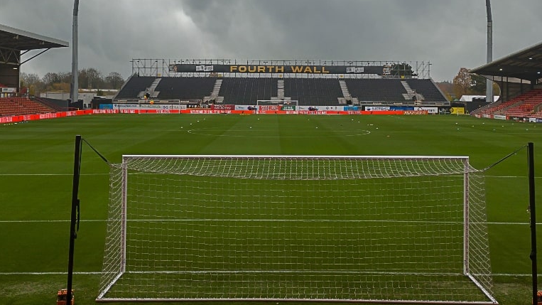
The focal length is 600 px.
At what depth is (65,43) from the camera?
7468 centimetres

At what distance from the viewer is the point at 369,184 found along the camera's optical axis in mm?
18425

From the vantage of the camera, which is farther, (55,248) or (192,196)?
(192,196)

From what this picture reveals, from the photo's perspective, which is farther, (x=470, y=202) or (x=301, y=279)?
(x=470, y=202)

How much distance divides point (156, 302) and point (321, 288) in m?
2.55

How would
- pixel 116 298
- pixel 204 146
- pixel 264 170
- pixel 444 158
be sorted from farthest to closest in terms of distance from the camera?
pixel 204 146
pixel 264 170
pixel 444 158
pixel 116 298

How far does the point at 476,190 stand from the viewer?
1189cm

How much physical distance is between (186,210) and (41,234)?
3.54 metres

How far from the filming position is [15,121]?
199 ft

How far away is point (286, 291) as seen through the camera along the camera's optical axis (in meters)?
9.25

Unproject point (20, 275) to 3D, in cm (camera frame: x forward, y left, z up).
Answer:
(999, 417, -205)

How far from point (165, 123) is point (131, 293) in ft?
158

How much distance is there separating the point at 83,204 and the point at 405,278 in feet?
31.4

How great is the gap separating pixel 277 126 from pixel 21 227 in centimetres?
3790

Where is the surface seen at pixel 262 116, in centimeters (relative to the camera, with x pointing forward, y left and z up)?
(7762, 110, 468)

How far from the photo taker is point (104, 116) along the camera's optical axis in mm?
76690

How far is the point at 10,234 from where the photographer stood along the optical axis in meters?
12.9

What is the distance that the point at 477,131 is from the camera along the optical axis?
46476 mm

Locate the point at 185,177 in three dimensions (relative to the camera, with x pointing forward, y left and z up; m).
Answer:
(19.95, 2.86, -0.83)

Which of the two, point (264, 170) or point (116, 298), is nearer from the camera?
point (116, 298)

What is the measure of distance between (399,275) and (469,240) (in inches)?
74.6

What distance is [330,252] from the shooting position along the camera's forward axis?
11522 millimetres

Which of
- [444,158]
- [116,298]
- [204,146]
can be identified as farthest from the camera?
[204,146]
